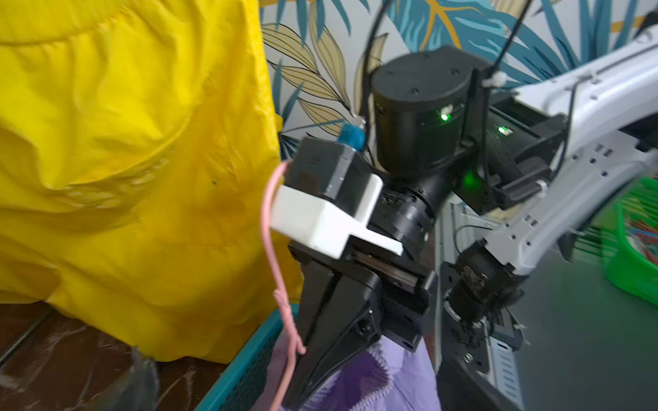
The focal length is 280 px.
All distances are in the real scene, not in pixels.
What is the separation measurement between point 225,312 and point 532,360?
0.509 m

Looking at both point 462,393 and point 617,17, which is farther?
point 617,17

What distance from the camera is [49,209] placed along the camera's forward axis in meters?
0.213

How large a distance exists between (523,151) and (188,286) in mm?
351

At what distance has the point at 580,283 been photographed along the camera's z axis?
67.3 cm

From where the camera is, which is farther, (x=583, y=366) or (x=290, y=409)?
(x=583, y=366)

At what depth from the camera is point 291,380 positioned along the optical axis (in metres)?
0.169

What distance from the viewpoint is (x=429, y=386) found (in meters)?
0.317

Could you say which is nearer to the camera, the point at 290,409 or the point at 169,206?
the point at 290,409

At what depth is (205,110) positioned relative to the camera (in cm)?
22.4

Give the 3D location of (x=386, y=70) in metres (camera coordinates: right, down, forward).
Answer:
(0.037, -0.083, 0.192)

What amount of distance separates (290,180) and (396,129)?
8.6 cm

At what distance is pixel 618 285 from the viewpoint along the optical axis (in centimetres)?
67.8

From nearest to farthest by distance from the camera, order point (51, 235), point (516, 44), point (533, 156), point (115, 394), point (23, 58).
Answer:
point (115, 394), point (23, 58), point (533, 156), point (51, 235), point (516, 44)

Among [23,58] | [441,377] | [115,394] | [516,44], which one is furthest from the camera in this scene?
[516,44]

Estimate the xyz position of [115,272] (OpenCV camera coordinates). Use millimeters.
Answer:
(-254, 75, 311)

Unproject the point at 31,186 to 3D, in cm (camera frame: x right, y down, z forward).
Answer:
(-23.3, -1.4, 19.7)

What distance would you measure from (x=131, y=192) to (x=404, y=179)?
22.3cm

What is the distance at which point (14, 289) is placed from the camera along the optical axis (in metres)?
0.343

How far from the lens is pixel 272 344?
0.358m

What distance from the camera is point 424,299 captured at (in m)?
0.178

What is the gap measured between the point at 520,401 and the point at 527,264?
0.655 ft

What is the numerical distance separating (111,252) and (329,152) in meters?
0.319
